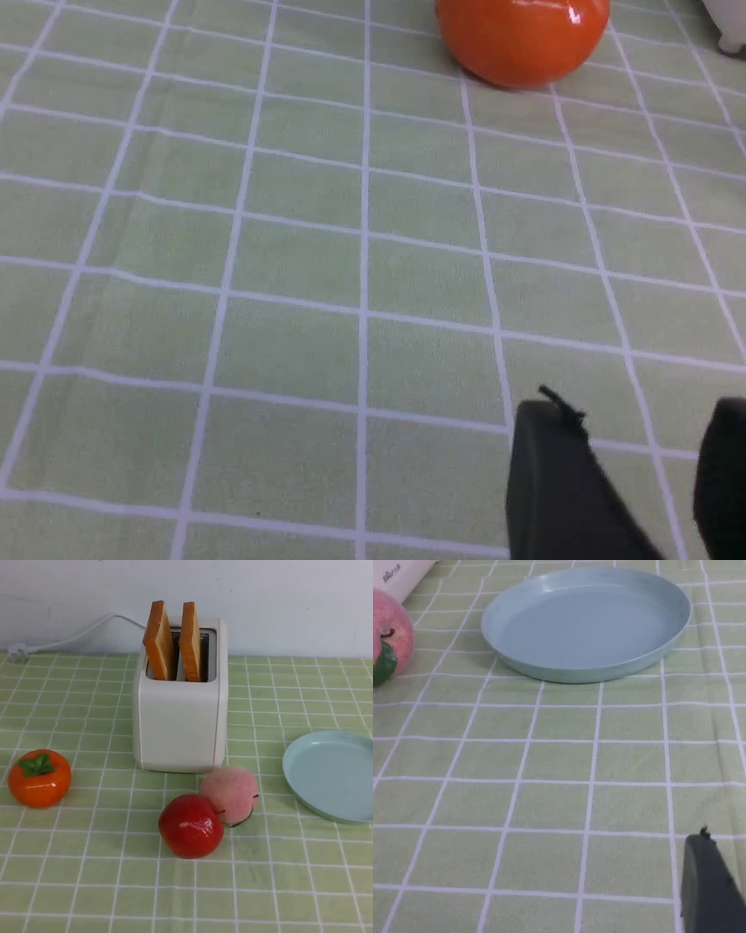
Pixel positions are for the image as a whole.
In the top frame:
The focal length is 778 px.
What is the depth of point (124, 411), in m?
0.22
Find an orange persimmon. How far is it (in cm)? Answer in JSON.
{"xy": [521, 10], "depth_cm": 33.6}
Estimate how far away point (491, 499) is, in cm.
22.6
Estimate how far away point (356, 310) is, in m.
0.27
